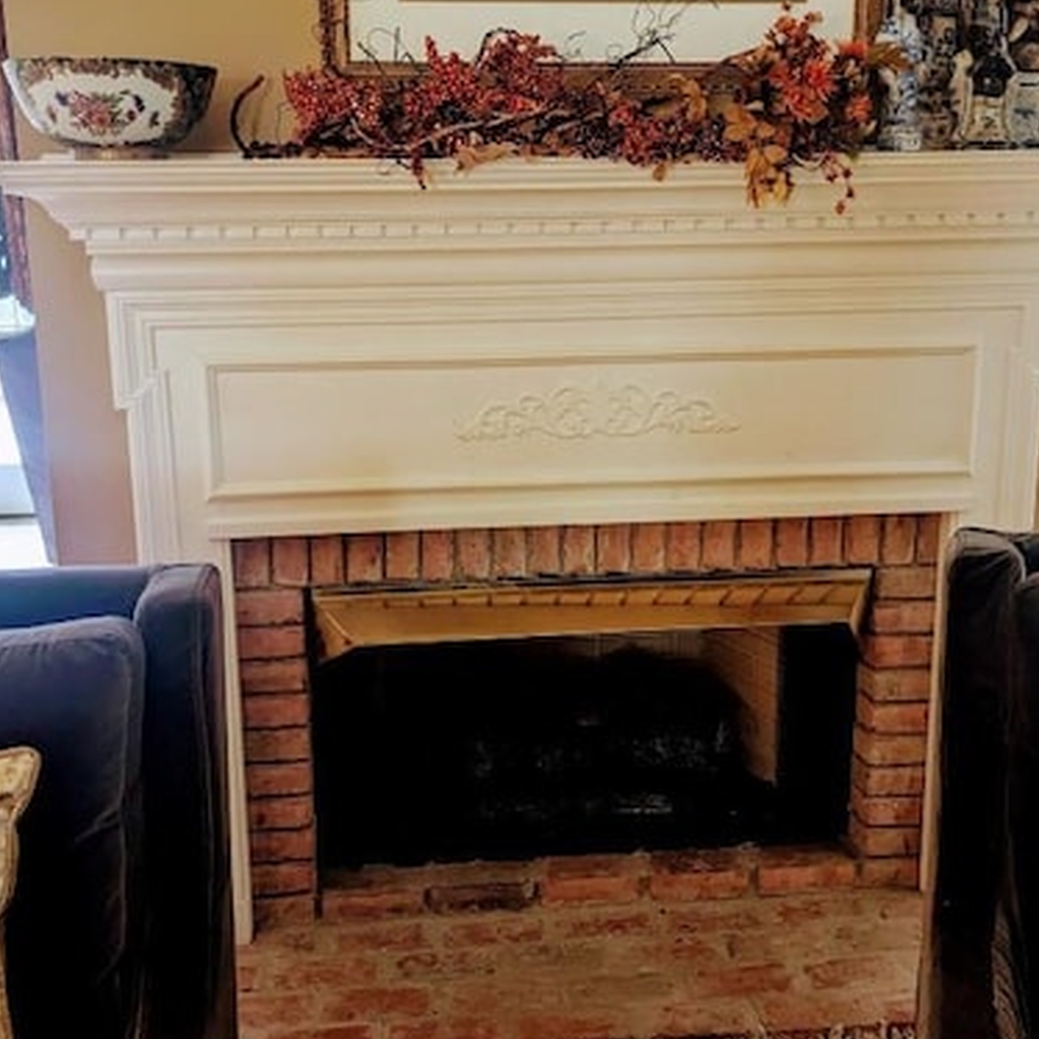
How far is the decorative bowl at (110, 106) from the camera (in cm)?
184.6
